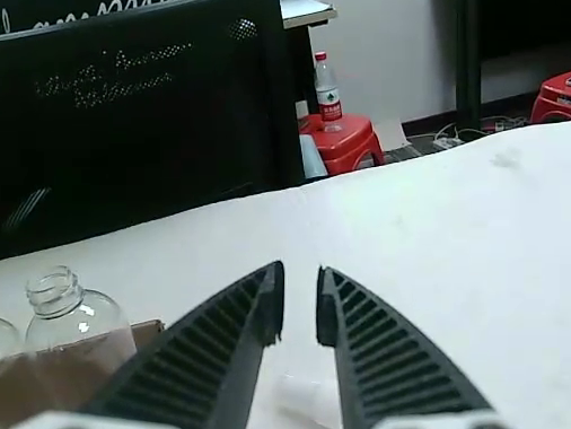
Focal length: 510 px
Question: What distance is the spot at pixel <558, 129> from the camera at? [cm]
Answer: 49.4 centimeters

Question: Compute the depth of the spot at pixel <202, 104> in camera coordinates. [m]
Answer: 0.596 meters

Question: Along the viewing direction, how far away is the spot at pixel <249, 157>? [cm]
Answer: 64.8 centimeters

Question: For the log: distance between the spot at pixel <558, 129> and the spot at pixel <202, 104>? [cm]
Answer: 38.4 centimeters

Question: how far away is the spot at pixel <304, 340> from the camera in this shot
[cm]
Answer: 31.6 centimeters

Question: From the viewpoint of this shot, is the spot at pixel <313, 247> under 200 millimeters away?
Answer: no

